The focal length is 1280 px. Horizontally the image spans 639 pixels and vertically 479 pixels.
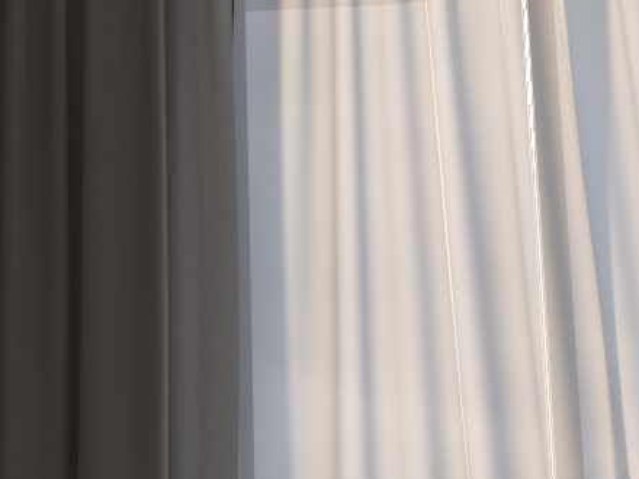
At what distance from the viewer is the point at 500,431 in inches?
119

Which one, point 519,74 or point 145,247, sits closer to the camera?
point 145,247

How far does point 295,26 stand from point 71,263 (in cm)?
81

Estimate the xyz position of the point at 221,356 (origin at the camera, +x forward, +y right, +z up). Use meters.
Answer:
(2.90, -0.22, -0.27)

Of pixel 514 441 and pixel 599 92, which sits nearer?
pixel 514 441

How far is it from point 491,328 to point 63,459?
1044 millimetres

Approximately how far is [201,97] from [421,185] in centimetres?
57

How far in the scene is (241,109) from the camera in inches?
122

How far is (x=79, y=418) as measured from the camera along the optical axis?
2.89 metres

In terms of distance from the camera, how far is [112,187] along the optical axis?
2935 mm

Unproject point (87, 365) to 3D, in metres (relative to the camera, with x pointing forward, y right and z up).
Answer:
(2.80, -0.51, -0.28)

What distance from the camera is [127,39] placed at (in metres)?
3.06

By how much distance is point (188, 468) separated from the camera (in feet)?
9.27

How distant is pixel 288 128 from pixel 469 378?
751mm

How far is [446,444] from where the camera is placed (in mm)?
2945

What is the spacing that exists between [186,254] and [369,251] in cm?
44

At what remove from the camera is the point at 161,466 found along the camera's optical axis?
2750 mm

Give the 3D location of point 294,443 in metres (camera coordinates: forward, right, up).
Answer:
(2.95, -0.06, -0.47)

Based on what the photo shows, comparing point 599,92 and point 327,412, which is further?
point 599,92

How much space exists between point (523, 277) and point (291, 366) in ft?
1.96

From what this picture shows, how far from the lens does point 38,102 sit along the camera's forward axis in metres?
3.02
